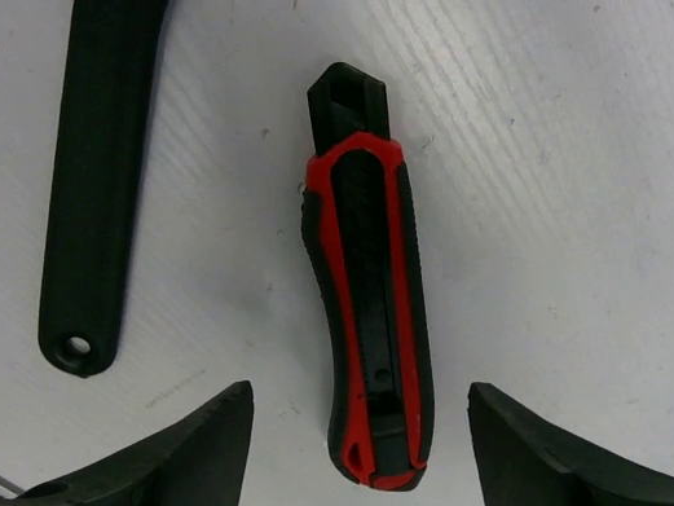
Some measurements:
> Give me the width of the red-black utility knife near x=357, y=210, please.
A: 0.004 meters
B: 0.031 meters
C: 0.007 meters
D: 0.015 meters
B: 0.031 meters
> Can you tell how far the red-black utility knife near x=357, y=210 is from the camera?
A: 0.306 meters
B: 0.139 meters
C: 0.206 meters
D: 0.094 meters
B: 0.139 meters
